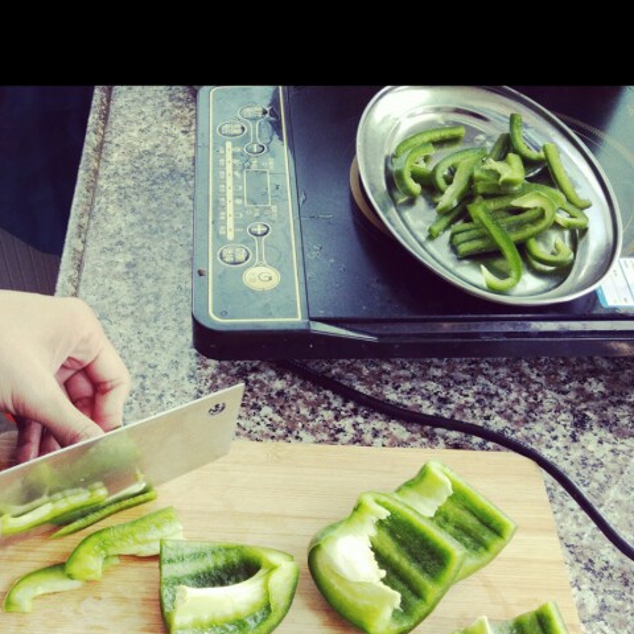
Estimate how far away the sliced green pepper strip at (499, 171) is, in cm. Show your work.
Opposite edges: (473, 174), (525, 174)
Physical span ≈ 3.3 cm
Span in pixels = 525 − 473 = 52 px
Focal length ≈ 1220 px
Distance = focal length × physical span / span in pixels = 1220 × 3.3 / 52 = 77.4 cm
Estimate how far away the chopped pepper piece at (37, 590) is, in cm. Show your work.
Opposite edges: (2, 607), (69, 575)
Physical span ≈ 4.2 cm
Span in pixels = √((69 − 2)² + (607 − 575)²) = 74 px
Distance = focal length × physical span / span in pixels = 1220 × 4.2 / 74 = 69.2 cm
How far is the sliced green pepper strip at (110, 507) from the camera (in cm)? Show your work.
Opposite edges: (50, 535), (156, 490)
Physical span ≈ 6.9 cm
Span in pixels = √((156 − 50)² + (535 − 490)²) = 115 px
Distance = focal length × physical span / span in pixels = 1220 × 6.9 / 115 = 73.2 cm
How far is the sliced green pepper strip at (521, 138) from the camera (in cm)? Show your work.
Opposite edges: (511, 115), (541, 161)
Physical span ≈ 3.6 cm
Span in pixels = √((541 − 511)² + (161 − 115)²) = 55 px
Distance = focal length × physical span / span in pixels = 1220 × 3.6 / 55 = 79.9 cm
